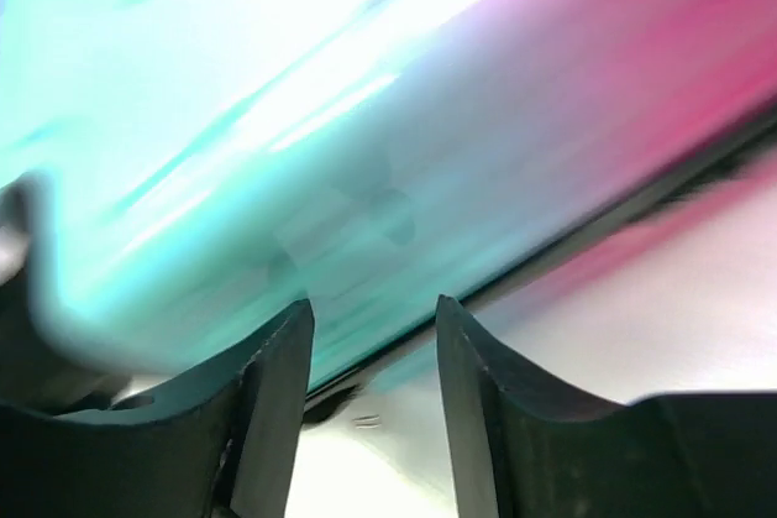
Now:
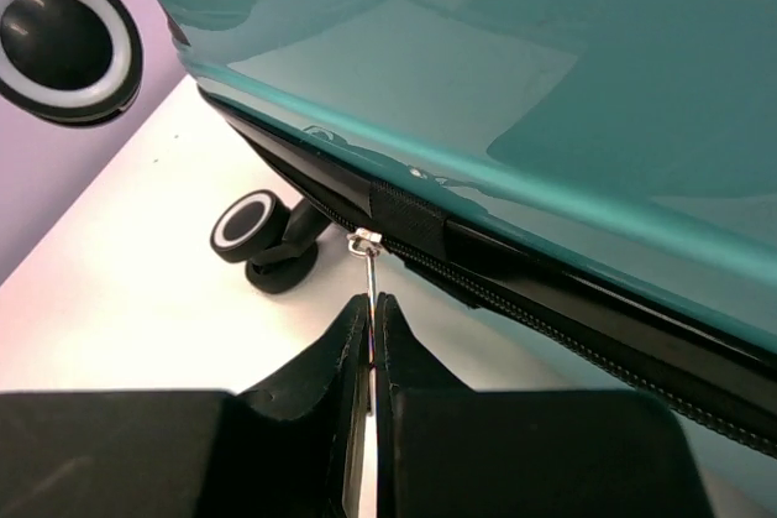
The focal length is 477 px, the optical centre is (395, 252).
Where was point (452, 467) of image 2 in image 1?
on the gripper
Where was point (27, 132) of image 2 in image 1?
out of view
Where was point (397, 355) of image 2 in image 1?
on the gripper
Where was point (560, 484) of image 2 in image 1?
on the gripper
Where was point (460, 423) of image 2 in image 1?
on the gripper
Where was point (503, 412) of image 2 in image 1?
on the gripper
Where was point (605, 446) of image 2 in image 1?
on the gripper
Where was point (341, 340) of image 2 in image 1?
on the gripper
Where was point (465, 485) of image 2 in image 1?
on the gripper
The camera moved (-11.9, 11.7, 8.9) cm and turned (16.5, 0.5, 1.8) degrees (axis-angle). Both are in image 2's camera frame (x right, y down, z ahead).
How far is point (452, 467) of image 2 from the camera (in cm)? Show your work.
Same point in image 1: it moves with the camera, so can't triangulate
Depth by eye ≈ 3.0 cm
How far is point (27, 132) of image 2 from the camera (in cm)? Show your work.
Same point in image 1: out of view, so can't triangulate
Depth by eye ≈ 51.5 cm
